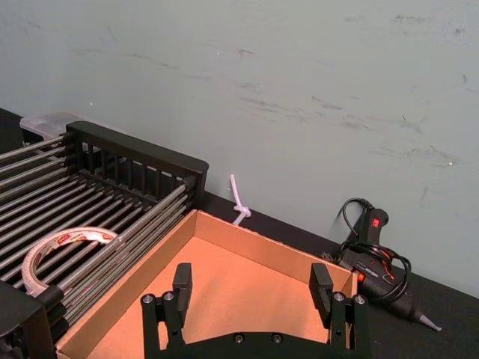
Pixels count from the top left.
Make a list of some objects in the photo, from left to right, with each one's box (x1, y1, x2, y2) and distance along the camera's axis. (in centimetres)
black metal dish rack: [0, 121, 209, 359]; 42.6 cm
clear plastic container: [20, 112, 125, 140]; 47.3 cm
white tape roll: [22, 227, 117, 297]; 25.4 cm
orange cardboard box: [57, 210, 357, 359]; 33.1 cm

